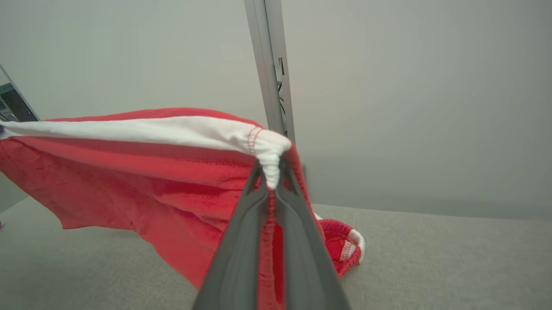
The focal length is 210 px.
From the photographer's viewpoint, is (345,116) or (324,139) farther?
(324,139)

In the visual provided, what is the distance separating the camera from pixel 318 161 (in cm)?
51.7

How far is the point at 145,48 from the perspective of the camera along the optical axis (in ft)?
1.551

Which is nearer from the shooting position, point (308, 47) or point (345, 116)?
point (308, 47)

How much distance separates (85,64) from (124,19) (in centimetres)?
20.7

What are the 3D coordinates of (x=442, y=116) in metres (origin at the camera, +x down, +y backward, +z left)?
(-0.068, -0.385, -0.316)

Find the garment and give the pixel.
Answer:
(142, 172)

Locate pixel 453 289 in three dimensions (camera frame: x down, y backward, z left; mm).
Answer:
(136, -196, -177)

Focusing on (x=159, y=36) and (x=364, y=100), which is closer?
(x=364, y=100)

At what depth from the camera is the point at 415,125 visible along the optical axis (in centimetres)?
40.8

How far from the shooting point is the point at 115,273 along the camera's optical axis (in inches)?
9.77

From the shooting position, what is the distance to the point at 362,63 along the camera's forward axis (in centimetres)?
37.6

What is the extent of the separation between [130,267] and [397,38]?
51.6 centimetres

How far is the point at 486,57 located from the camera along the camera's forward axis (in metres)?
0.320

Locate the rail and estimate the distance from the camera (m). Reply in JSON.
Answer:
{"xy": [269, 64], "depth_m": 0.425}

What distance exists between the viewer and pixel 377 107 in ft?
1.346

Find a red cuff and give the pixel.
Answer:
[345, 247]

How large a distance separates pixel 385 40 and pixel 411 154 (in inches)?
9.42

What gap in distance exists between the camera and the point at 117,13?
1.462 ft

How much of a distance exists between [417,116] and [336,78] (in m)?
0.173
